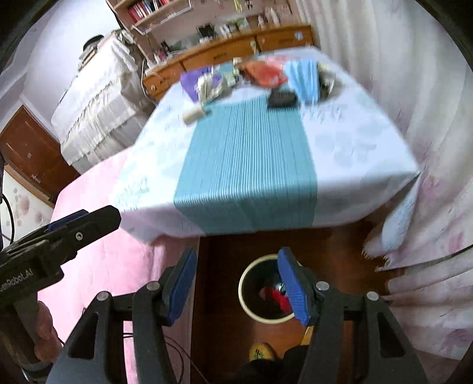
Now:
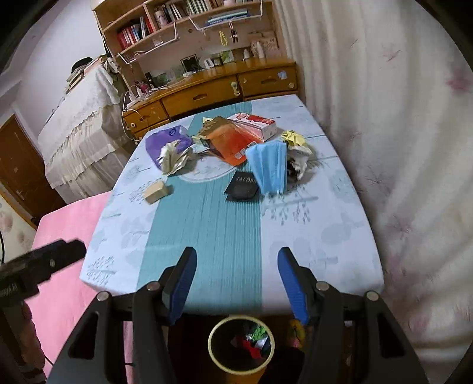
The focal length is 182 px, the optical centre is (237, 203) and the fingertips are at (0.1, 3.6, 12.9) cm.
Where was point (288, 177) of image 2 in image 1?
[320, 89]
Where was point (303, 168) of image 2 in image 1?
[331, 84]
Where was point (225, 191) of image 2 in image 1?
[265, 102]
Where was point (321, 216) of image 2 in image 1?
[354, 117]
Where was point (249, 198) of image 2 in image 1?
[288, 105]
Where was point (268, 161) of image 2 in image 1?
[303, 73]
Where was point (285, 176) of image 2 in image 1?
[318, 87]
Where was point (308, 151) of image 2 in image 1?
[334, 74]
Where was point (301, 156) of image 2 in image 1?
[328, 77]
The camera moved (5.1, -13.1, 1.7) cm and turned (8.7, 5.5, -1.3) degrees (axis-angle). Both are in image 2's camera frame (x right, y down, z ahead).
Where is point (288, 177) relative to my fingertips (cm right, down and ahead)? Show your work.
Match in image 1: (320, 89)
Lens distortion: too large to triangulate
Depth by eye ≈ 31.6 cm
Right of the camera ≈ 9.1 cm
Down from the camera ≈ -4.6 cm
Offset = (right, down, depth) - fingertips = (9.1, -4.6, 31.6) - (0.1, 3.6, 12.9) = (9.0, -8.2, 18.7) cm
Between the fingers? no
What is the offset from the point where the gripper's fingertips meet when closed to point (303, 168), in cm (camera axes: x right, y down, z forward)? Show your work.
Match in image 1: (331, 84)
Lens distortion: too large to triangulate
Depth by eye ≈ 30.9 cm
Right of the camera ≈ 12.0 cm
Down from the camera ≈ -6.4 cm
Offset = (right, down, depth) - fingertips = (12.0, -6.4, 30.9) - (0.1, 3.6, 12.9) = (11.9, -10.0, 18.0) cm
Between the fingers? no
